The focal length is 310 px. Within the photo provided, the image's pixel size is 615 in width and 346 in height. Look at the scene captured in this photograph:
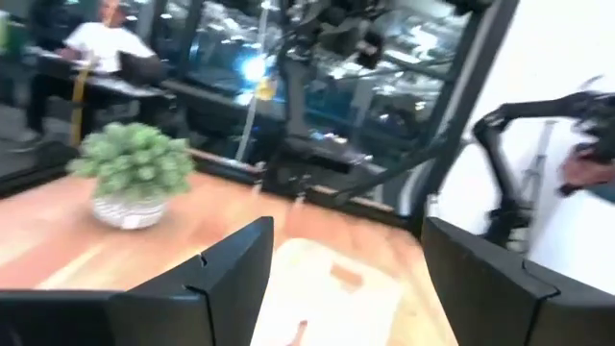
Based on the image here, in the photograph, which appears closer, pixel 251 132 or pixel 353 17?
pixel 353 17

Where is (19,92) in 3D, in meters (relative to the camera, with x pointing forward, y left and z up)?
(2.912, 2.749, 0.792)

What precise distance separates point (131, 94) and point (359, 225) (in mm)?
1744

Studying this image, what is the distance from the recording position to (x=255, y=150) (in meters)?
1.151

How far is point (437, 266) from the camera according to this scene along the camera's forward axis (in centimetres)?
9.3

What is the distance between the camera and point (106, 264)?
0.365 m

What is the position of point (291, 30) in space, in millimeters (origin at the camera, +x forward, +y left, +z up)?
(558, 34, 263)

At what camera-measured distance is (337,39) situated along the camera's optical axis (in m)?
0.500

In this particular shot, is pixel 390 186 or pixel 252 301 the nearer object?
pixel 252 301

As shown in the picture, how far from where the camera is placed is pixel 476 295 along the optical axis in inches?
2.95

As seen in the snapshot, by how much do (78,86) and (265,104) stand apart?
146.9cm

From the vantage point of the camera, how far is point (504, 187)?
823mm

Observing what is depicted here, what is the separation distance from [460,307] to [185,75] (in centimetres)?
125.2

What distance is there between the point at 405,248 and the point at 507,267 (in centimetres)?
67.7

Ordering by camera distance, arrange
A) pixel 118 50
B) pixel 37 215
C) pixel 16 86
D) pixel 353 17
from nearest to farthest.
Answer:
pixel 37 215
pixel 353 17
pixel 118 50
pixel 16 86

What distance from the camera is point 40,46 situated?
6.971 ft

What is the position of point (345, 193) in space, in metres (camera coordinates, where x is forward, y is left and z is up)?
(0.804, -0.091, -0.044)

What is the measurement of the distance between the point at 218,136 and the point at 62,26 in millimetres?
1798

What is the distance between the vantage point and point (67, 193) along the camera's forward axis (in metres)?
0.485

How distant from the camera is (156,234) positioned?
455 mm

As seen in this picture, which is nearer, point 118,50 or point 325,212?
point 325,212

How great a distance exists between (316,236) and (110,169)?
1.219ft

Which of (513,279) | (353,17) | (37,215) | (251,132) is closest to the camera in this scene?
(513,279)
